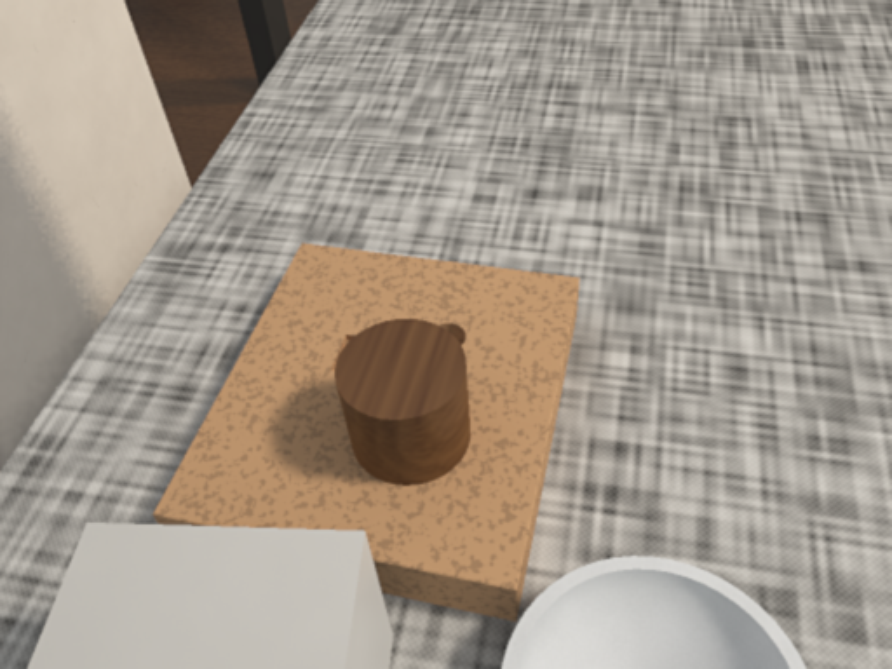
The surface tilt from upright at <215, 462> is 90 degrees.
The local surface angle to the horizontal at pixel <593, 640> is 39 degrees.
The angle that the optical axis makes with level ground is 47 degrees.
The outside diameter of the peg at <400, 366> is 0.045 m.
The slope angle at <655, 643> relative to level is 36 degrees.
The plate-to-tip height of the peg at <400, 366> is 0.039 m.
